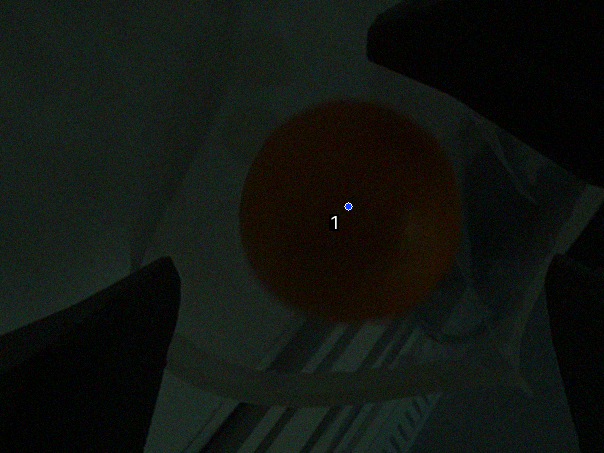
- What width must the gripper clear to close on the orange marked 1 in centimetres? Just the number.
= 6.5
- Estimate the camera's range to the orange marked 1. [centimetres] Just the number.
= 16.3
